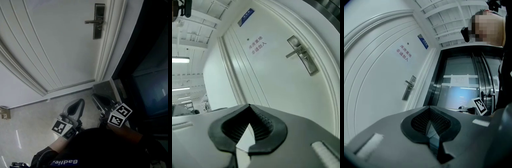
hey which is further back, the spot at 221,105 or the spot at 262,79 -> the spot at 221,105
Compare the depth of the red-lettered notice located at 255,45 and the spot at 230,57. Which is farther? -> the spot at 230,57
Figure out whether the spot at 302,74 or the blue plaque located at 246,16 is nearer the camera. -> the spot at 302,74
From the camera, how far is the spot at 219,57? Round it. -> roughly 93cm
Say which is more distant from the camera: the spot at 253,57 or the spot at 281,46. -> the spot at 253,57
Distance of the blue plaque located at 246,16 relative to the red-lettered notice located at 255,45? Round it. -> roughly 48cm
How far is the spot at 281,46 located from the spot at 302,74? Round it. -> roughly 28cm
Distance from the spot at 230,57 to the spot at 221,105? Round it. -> roughly 86cm
